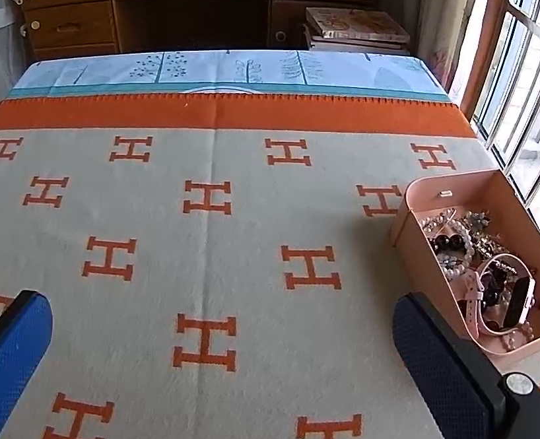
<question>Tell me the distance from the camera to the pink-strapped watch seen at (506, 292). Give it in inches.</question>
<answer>12.1</answer>
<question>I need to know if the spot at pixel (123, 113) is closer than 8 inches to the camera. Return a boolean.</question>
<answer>False</answer>
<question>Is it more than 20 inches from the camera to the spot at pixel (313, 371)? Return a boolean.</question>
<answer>False</answer>
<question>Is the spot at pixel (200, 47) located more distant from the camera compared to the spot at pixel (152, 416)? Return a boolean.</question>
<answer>True</answer>
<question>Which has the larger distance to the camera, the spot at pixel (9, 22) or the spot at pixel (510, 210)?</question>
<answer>spot at pixel (9, 22)</answer>
